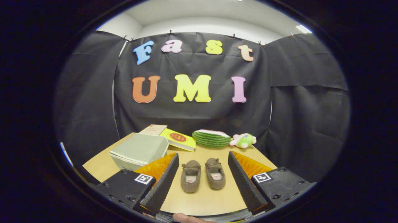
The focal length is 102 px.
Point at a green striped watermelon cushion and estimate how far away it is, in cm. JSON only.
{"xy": [211, 138], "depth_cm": 71.5}
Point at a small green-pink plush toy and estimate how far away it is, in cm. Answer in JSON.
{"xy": [244, 140], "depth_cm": 68.0}
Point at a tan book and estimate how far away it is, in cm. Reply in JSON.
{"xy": [153, 129], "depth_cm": 77.0}
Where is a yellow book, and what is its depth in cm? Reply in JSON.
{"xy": [178, 139], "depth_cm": 71.8}
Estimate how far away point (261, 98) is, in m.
0.977
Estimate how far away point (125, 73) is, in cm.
85.8
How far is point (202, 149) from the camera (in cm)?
74.0
